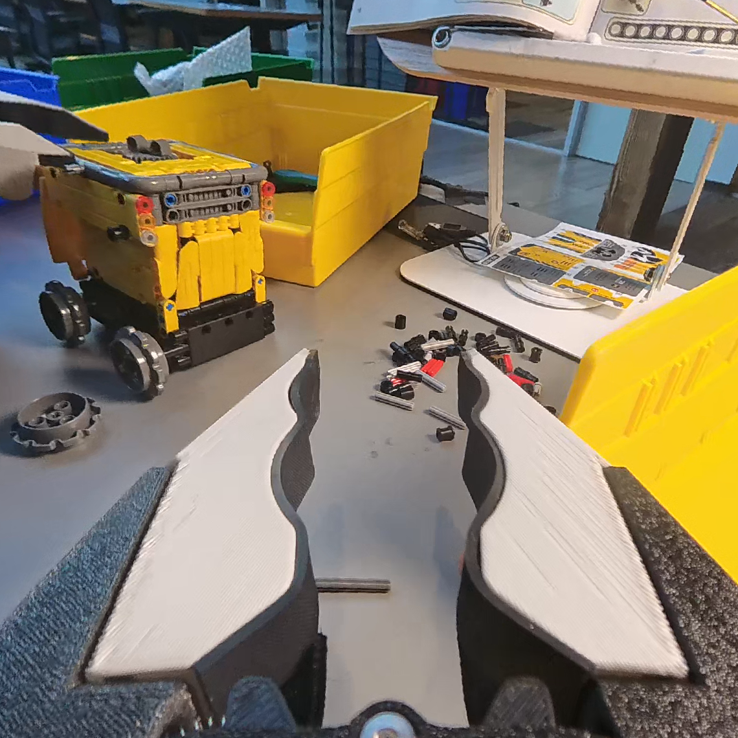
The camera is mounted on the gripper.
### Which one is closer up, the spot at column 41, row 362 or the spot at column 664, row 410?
The spot at column 664, row 410.

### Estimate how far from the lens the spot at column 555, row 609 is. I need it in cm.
Around 6.5 cm.

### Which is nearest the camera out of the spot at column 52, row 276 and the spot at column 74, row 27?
The spot at column 52, row 276.

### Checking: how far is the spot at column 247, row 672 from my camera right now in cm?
Around 6.4 cm.

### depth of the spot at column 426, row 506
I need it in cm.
Around 23.5 cm.

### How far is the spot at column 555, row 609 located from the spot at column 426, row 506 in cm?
Around 17.3 cm.

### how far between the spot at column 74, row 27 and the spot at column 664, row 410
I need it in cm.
Around 491.0 cm.

